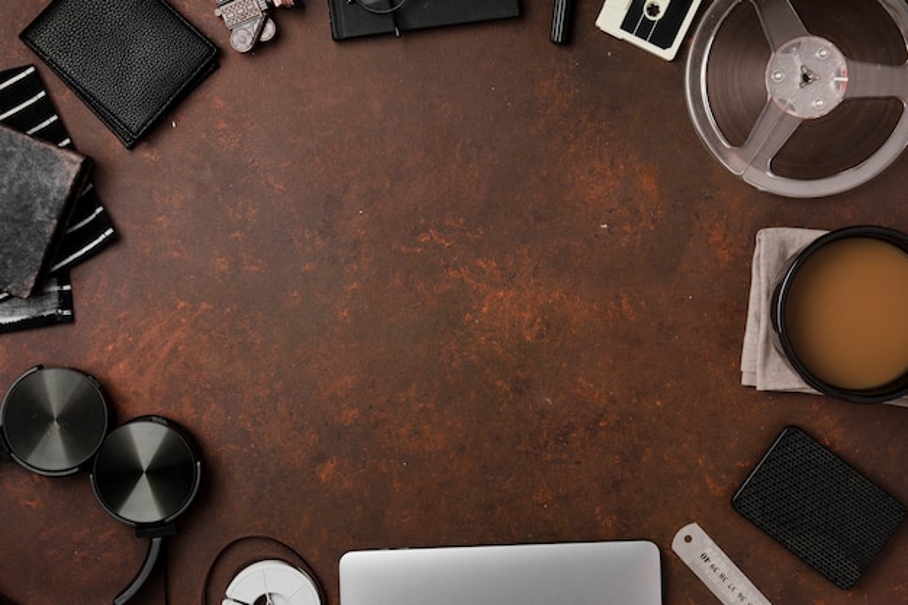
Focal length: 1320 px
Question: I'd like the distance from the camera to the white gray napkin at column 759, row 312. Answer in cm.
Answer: 101.2 cm

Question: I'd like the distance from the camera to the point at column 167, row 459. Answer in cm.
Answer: 101.4 cm

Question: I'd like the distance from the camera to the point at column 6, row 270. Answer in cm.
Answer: 101.7 cm

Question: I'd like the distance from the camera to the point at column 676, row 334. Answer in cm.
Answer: 102.9 cm

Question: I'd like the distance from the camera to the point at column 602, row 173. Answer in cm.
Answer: 103.2 cm

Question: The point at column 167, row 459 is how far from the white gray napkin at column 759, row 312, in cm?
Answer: 46.7 cm

